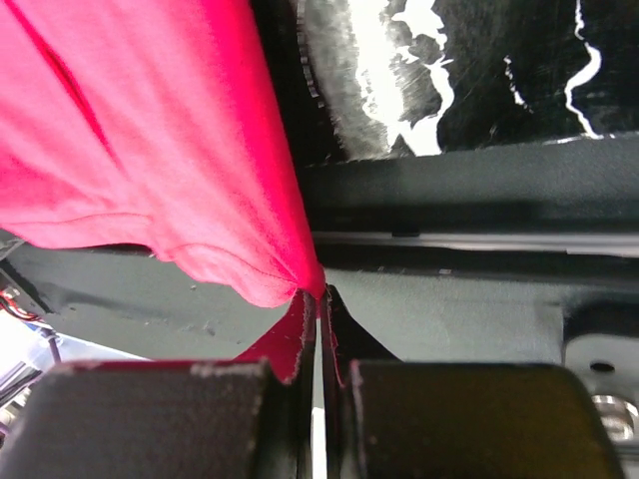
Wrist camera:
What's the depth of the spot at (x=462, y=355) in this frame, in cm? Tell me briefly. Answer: The range from the camera to the spot at (x=462, y=355) is 15.3cm.
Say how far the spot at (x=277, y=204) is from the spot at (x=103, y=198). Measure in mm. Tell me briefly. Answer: The spot at (x=277, y=204) and the spot at (x=103, y=198) are 107mm apart.
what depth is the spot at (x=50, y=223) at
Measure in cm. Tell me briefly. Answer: The camera sees the spot at (x=50, y=223) at a depth of 21.7cm.
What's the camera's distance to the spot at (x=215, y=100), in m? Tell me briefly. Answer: Relative to the camera, the spot at (x=215, y=100) sits at a depth of 0.119m.
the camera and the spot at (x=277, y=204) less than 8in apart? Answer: yes
